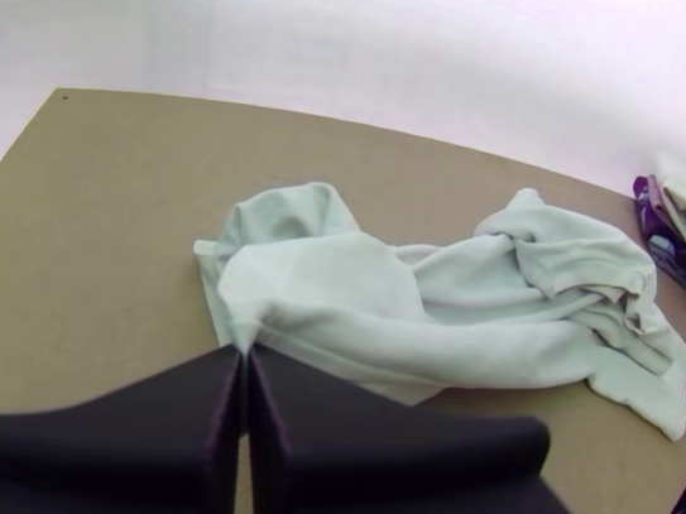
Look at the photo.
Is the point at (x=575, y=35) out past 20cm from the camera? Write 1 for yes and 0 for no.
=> 1
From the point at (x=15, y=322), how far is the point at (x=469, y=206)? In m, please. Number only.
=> 0.459
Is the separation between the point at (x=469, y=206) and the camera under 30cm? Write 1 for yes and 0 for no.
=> 0
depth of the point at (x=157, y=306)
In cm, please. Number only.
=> 29.2
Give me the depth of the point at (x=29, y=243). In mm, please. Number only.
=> 286
